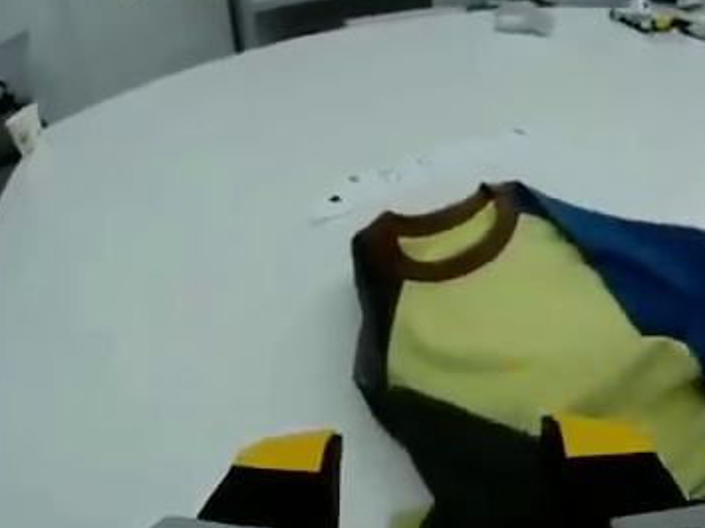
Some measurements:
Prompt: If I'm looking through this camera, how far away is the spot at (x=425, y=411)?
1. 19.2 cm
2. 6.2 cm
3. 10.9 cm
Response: 1

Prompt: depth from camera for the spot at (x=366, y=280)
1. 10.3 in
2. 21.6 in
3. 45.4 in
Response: 1

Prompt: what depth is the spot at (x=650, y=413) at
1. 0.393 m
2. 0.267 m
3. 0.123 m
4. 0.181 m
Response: 4

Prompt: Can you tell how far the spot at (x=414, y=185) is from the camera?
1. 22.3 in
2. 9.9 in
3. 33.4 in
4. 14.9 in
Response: 4

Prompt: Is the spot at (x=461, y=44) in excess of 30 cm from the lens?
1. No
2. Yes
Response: 2

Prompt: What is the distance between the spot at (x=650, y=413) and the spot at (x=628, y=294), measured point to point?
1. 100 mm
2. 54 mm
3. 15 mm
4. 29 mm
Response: 1

